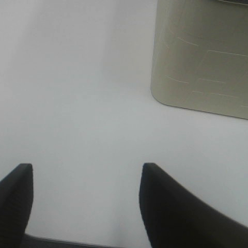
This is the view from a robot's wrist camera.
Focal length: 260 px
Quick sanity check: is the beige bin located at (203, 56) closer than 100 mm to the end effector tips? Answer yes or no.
No
